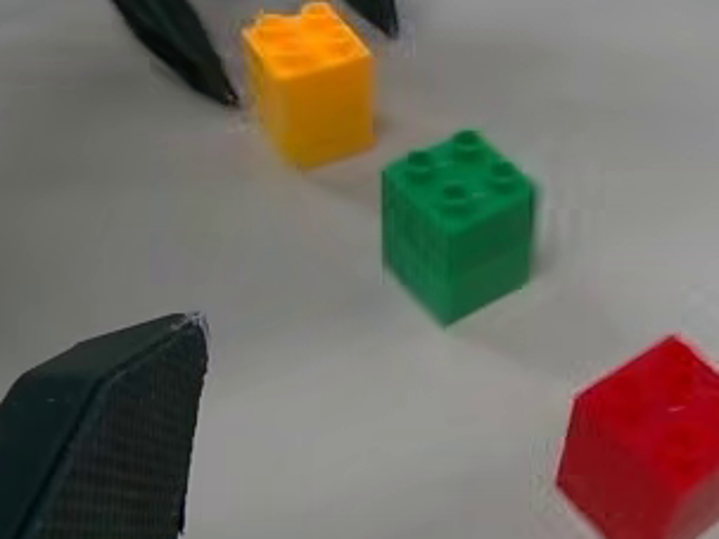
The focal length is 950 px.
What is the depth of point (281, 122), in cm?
28.6
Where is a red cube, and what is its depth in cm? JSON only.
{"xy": [667, 438], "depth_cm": 18.9}
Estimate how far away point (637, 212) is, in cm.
28.9
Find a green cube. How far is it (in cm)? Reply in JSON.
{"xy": [461, 205], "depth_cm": 23.4}
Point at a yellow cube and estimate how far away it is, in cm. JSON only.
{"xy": [307, 58], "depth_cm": 27.7}
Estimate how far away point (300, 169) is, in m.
0.297
